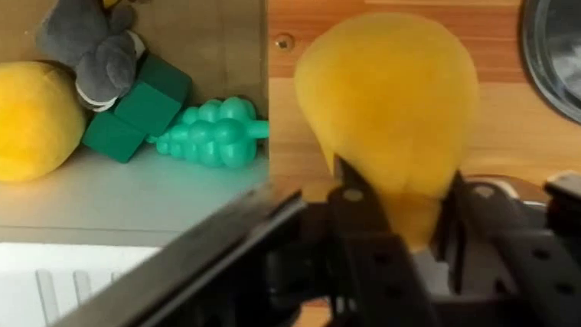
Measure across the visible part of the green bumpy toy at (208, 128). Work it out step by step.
Actual size ~ 3.8 cm
Opposite edges: (206, 165), (211, 100)
Apparent size = sqrt((211 - 206)**2 + (165 - 100)**2) = 65 px
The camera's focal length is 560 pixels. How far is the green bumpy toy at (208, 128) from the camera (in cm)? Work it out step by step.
Depth = focal length * actual size / apparent size = 560 * 3.8 / 65 = 32.7 cm
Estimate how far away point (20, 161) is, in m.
0.296
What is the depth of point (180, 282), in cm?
9.4
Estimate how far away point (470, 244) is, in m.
0.117
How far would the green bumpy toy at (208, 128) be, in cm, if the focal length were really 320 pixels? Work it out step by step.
Depth = focal length * actual size / apparent size = 320 * 3.8 / 65 = 18.7 cm
